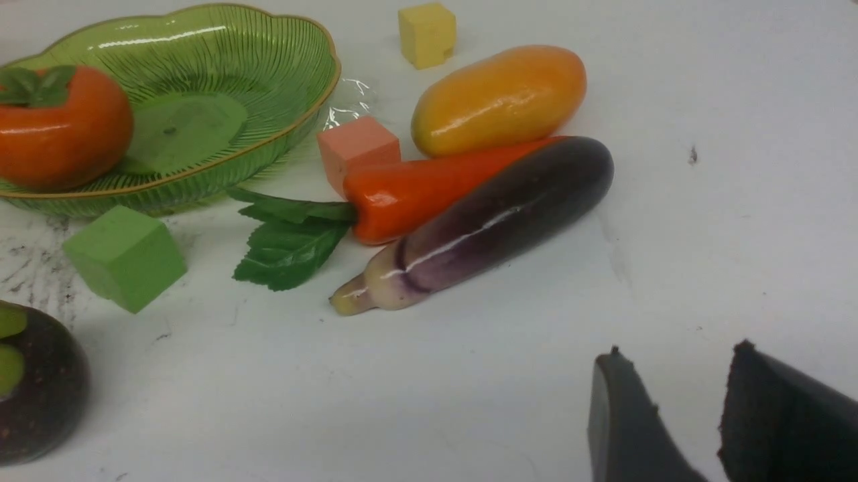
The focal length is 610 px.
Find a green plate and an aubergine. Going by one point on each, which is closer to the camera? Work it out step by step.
Green plate: pixel (224, 67), depth ≈ 48.3 cm
Aubergine: pixel (552, 185), depth ≈ 30.4 cm
Compare the depths: 30.4 < 48.3
Closer to the camera: aubergine
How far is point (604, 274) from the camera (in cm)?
30.3
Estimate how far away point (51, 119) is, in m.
0.342
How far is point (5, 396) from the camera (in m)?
0.214
